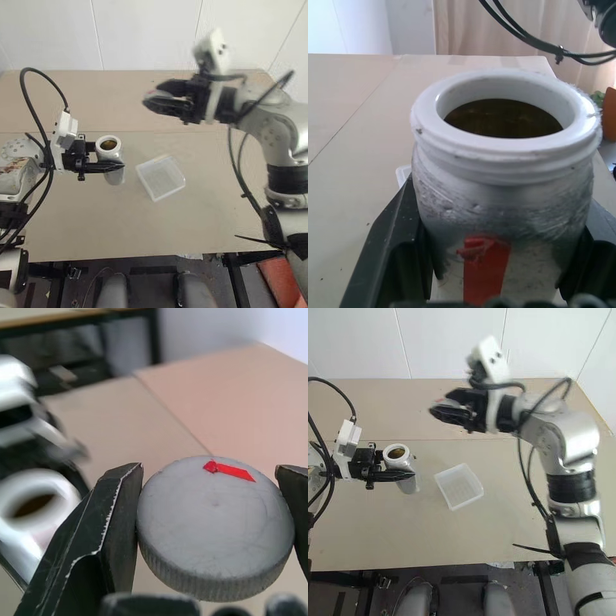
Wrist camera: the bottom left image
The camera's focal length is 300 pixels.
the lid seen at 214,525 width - 4 centimeters
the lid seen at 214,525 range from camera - 8 centimeters
